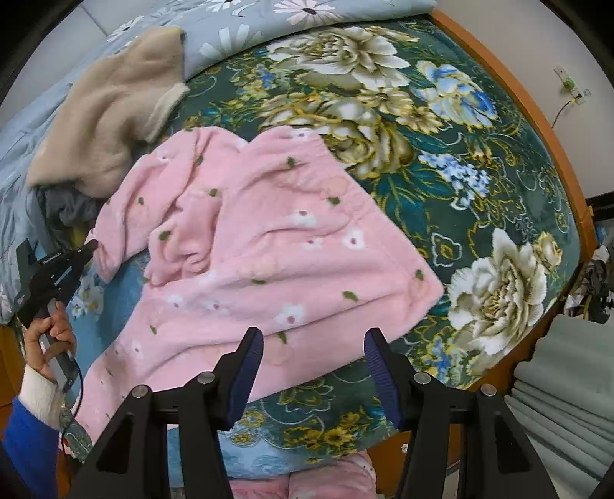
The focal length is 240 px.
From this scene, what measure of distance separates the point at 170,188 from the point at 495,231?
52.3cm

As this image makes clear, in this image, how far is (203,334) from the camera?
30.0 centimetres

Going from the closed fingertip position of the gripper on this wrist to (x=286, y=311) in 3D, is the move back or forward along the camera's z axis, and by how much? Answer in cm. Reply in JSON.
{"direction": "forward", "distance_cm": 14.6}

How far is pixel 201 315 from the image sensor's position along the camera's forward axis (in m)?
0.290

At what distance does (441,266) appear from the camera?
0.305 m

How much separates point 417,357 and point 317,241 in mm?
222

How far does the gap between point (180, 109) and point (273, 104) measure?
0.195 metres

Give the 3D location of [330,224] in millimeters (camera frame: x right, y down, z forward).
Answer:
(25, -52, 287)

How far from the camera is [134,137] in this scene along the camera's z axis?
0.286 metres

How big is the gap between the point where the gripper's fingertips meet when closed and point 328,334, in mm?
166

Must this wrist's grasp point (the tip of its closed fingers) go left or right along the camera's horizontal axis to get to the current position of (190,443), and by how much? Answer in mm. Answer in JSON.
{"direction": "left", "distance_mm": 34}

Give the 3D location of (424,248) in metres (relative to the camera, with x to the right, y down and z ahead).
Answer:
(0.162, -0.026, 0.308)

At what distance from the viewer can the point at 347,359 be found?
286mm

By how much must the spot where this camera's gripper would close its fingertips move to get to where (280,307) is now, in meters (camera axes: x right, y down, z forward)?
(-0.036, 0.011, 0.144)

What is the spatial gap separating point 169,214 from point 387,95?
0.417 m

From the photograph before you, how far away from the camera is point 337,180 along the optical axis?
11.37 inches

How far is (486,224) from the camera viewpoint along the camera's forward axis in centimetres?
30.0

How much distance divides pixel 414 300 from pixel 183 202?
1.134 ft

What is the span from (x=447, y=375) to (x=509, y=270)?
0.680 ft

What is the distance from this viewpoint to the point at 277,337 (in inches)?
11.59

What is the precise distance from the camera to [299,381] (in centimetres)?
29.8

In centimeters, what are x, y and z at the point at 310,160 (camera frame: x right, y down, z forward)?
(0.0, -14.0, 28.7)
